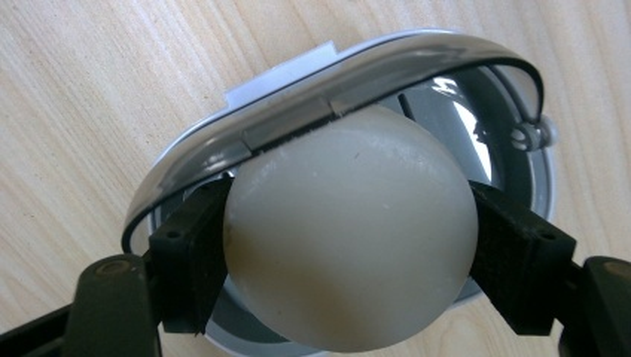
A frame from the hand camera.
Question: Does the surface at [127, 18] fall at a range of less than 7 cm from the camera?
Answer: nope

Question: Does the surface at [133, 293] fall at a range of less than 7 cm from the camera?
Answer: yep

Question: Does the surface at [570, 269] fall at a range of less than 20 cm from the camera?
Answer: yep

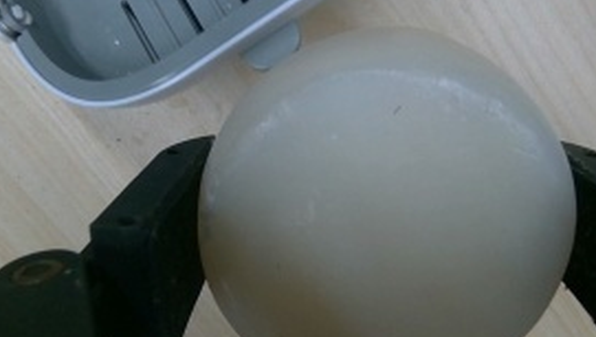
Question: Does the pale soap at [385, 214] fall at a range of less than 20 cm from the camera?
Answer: yep

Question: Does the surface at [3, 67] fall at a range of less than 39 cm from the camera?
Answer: yep

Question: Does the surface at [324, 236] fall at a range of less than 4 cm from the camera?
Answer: nope

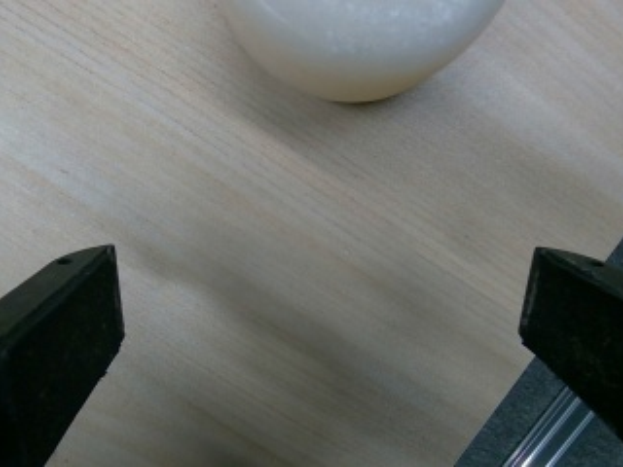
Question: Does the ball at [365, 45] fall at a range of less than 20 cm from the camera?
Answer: yep

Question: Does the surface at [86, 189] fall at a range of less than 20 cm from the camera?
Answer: yep

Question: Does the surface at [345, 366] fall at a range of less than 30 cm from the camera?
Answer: yep

